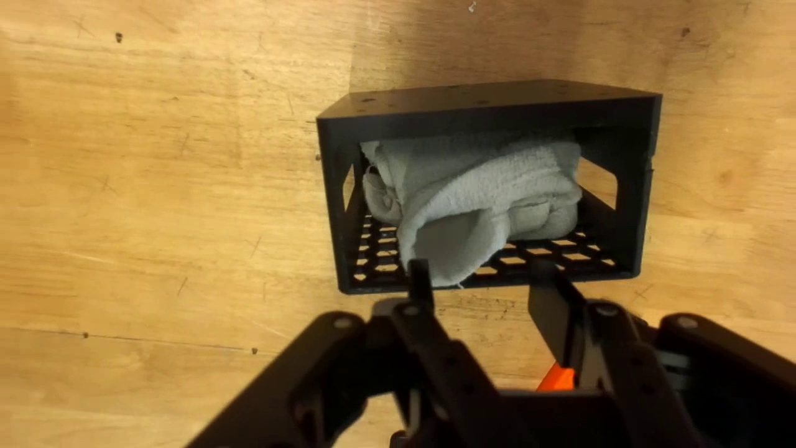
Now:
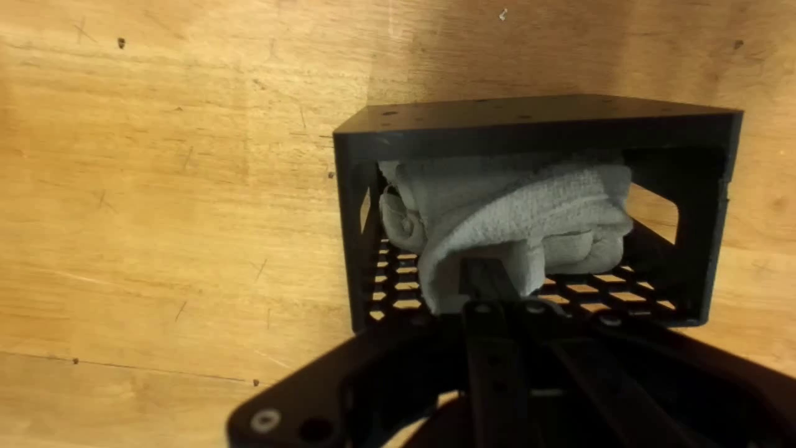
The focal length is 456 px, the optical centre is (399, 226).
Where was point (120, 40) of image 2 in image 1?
[118, 34]
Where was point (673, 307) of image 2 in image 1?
[612, 264]
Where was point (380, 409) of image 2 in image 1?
on the gripper
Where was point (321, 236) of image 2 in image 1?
[310, 214]
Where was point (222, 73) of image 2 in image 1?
[214, 64]
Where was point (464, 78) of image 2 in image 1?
[437, 65]
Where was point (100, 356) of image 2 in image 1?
[108, 330]
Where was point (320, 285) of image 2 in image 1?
[311, 260]
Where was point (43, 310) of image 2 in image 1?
[53, 289]
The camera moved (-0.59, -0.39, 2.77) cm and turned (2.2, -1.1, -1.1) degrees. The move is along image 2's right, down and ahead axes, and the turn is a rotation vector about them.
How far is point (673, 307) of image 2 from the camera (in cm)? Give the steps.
Match in image 1: (612, 264)
Lens distortion: small
With the camera's turn undone = (612, 264) rotated by (-2.2, 1.1, 1.1) degrees = (623, 286)
Disparity in x = 623 - 673 = -50 px
Pixels from centre = 623 - 399 = 224 px
Depth = (focal length · move right - pixels from centre · move ahead) / disparity = (456 · (-0.59) - 224 · 2.77) / (-50) = (-269.04 - 620.48) / (-50) = -889.52 / (-50) = 17.8 cm
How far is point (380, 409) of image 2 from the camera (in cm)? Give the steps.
Match in image 1: it moves with the camera, so can't triangulate
Depth ≈ 11.0 cm
